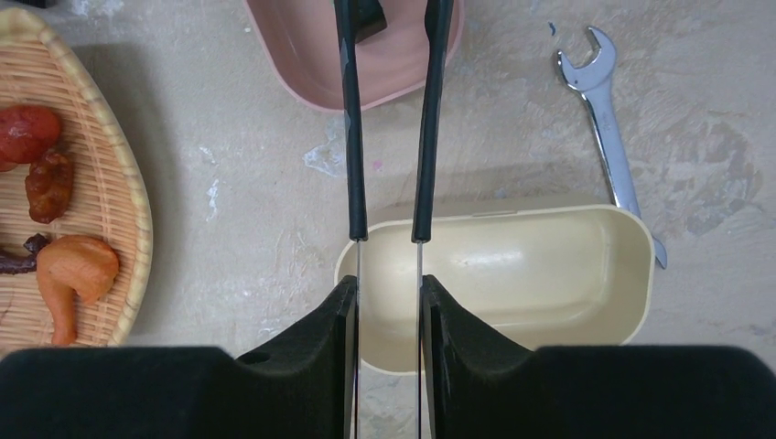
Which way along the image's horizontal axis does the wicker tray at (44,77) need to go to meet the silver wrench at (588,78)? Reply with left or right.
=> Right.
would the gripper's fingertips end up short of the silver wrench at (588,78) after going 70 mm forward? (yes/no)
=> Yes.
